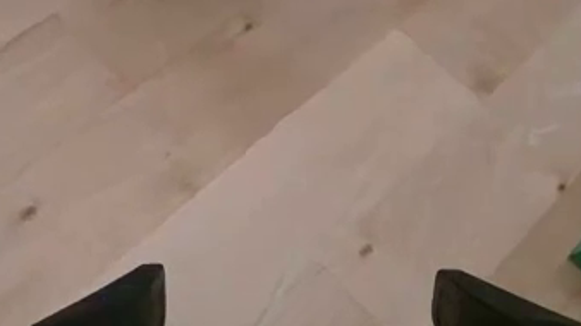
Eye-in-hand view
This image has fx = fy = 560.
Which is more close to camera, pixel (303, 2) or pixel (33, 285)? Answer in a sentence. Pixel (33, 285) is closest.
Say how far pixel (537, 100) is from pixel (382, 172). Use cm. Tell me briefly. Best guess: 7.9 cm.
Work out how far pixel (537, 100) is from the camera's viewpoint. Use cm. Tell me briefly. Maybe 24.4 cm.
